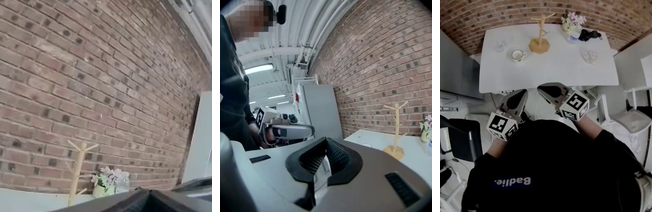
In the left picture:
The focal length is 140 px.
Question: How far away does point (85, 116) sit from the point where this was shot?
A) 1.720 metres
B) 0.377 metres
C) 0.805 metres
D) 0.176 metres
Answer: C

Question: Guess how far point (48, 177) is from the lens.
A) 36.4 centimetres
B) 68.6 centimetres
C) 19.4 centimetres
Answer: B

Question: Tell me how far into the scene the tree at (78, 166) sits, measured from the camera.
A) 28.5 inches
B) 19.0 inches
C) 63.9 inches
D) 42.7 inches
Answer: B

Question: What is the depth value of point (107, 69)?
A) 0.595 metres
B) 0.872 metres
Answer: B

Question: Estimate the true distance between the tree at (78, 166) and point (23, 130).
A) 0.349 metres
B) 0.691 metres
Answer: A

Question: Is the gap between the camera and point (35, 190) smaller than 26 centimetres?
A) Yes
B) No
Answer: B

